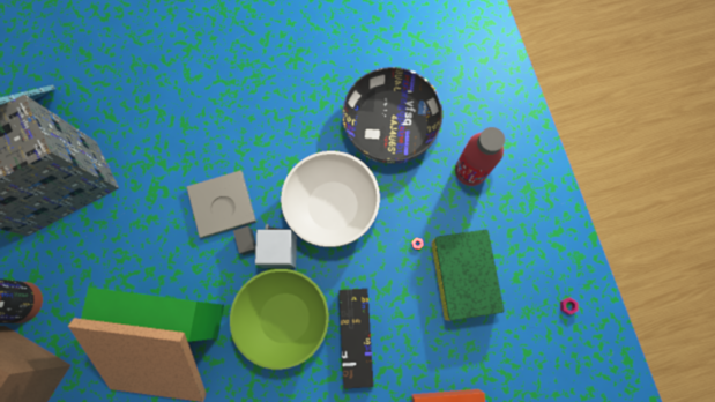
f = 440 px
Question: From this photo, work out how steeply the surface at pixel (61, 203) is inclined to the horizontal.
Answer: roughly 90°

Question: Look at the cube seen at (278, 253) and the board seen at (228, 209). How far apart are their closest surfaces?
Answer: roughly 1 inch

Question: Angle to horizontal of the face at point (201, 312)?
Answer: roughly 90°

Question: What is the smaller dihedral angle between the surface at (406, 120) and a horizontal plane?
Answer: roughly 0°

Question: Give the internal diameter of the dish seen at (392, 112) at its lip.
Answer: roughly 5 inches

